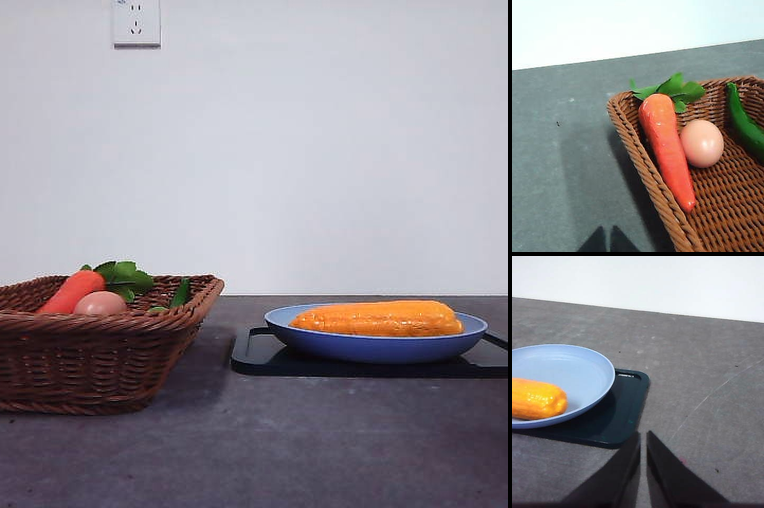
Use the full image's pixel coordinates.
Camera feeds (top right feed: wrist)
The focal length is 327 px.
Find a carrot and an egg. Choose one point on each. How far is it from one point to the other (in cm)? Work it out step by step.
Carrot: at (666, 145), depth ≈ 31.9 cm
Egg: at (702, 142), depth ≈ 32.3 cm
Difference in the image plane ≈ 3.6 cm
Depth difference = 32.3 - 31.9 = 0.4 cm
Total distance = √(difference in the image plane² + depth difference²) = √(3.6² + 0.4²) = 3.6 cm
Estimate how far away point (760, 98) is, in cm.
39.5
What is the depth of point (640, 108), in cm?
36.3
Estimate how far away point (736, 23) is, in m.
0.737
